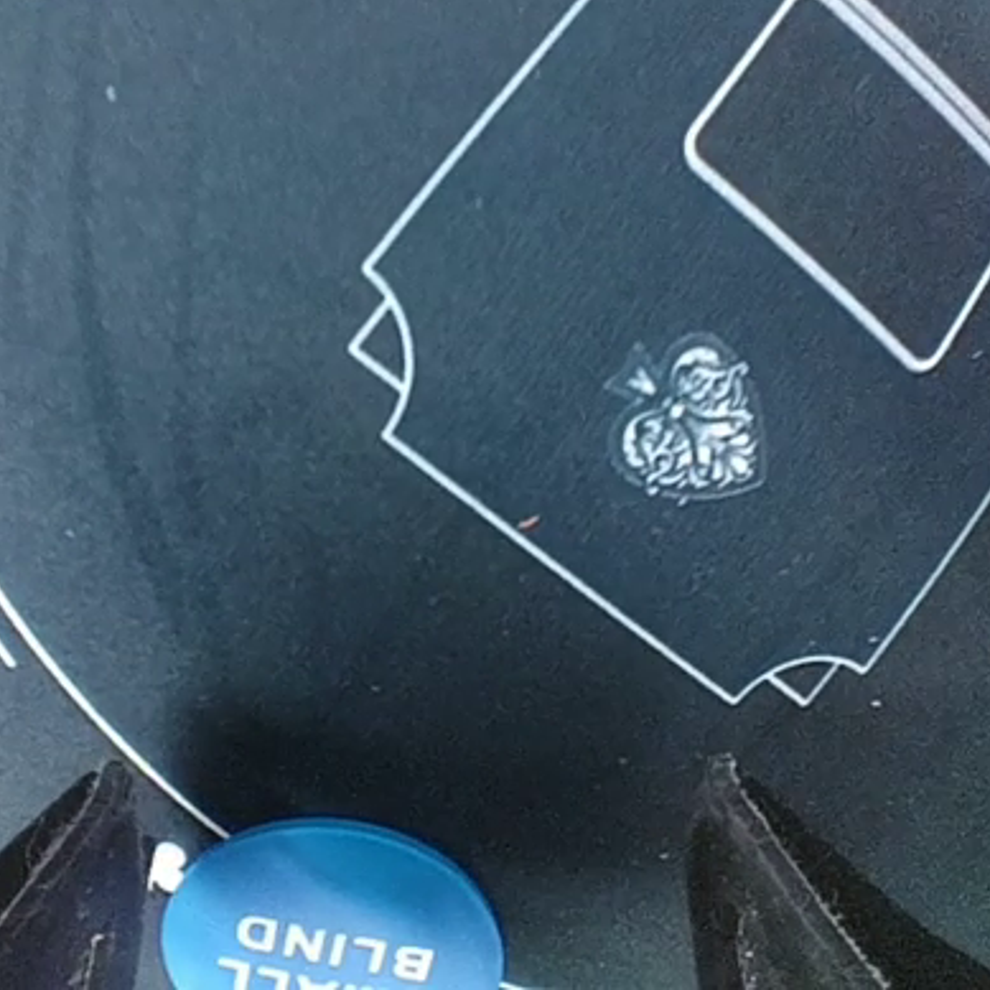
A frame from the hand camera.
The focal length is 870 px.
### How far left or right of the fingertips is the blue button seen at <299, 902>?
left by 0.6 in

